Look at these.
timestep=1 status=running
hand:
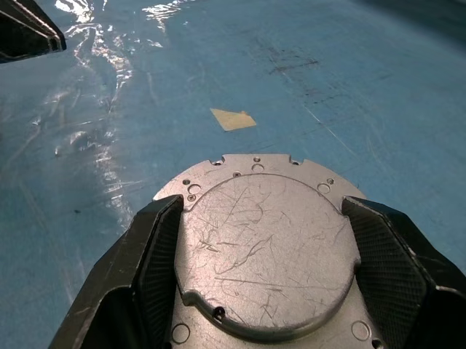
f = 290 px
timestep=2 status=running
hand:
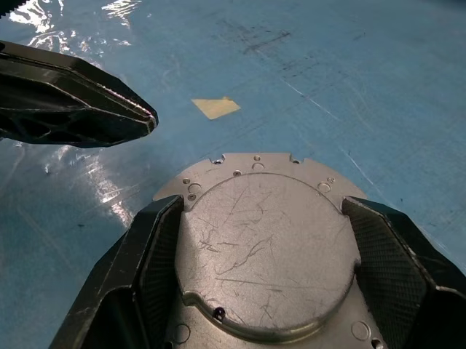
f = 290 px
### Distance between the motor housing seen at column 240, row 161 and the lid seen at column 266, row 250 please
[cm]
4.6

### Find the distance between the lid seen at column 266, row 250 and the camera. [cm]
8.6

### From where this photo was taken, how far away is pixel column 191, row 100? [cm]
21.4

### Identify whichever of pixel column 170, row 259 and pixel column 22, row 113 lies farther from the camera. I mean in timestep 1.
pixel column 22, row 113

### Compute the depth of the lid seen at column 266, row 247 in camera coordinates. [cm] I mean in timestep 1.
8.7

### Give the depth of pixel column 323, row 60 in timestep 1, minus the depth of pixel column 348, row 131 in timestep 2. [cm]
8.5

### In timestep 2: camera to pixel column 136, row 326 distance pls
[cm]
6.4

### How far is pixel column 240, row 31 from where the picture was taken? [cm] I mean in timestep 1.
30.8

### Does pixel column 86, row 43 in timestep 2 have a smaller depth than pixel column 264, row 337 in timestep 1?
nope

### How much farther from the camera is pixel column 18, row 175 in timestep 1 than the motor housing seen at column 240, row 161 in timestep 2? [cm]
5.0

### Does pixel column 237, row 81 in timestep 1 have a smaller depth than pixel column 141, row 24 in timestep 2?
yep

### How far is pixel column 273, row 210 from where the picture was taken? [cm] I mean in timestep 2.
9.7

